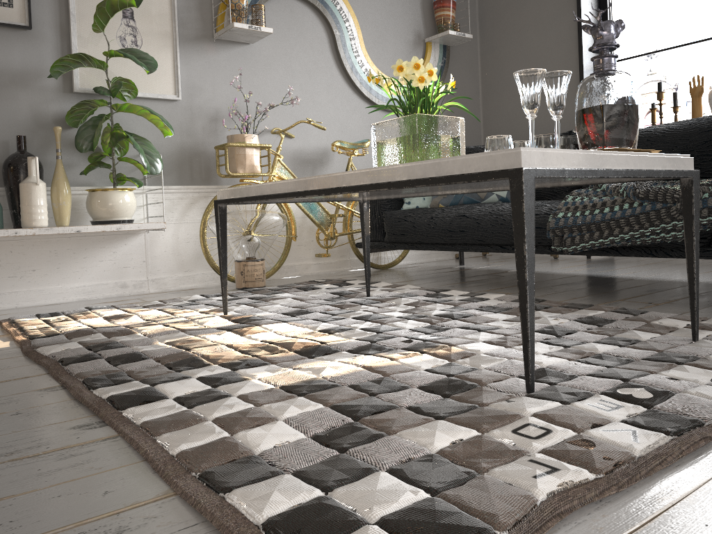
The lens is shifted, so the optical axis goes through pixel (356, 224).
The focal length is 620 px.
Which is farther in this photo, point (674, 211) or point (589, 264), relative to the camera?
point (589, 264)

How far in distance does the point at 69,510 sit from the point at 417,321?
1.37 meters

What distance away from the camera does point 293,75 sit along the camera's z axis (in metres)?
4.05

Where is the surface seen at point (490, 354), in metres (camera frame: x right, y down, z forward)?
(0.34, 0.33, 1.55)

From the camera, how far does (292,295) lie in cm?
292

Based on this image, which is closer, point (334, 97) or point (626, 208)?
point (626, 208)

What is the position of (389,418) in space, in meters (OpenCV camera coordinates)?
(0.06, 0.34, 1.09)

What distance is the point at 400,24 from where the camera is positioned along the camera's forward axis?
15.1 feet

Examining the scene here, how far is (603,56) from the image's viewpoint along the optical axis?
1.64 metres

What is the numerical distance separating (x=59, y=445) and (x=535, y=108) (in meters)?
1.29

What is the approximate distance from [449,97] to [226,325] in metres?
3.27

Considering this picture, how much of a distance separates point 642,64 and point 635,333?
126ft

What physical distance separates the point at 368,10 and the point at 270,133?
129 centimetres

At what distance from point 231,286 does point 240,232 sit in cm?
53

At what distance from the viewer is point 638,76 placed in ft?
117

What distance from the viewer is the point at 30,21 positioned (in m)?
3.09

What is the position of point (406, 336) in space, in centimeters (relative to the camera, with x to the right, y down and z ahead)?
(15, 33, 181)

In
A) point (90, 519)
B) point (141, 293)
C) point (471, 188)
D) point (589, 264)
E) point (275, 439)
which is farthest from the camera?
point (589, 264)

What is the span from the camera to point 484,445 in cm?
95

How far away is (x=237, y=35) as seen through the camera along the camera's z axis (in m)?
3.66

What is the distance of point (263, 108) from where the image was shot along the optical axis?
391 cm

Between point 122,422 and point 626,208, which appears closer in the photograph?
point 122,422

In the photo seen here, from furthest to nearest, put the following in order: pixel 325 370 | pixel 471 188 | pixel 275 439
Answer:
pixel 471 188, pixel 325 370, pixel 275 439
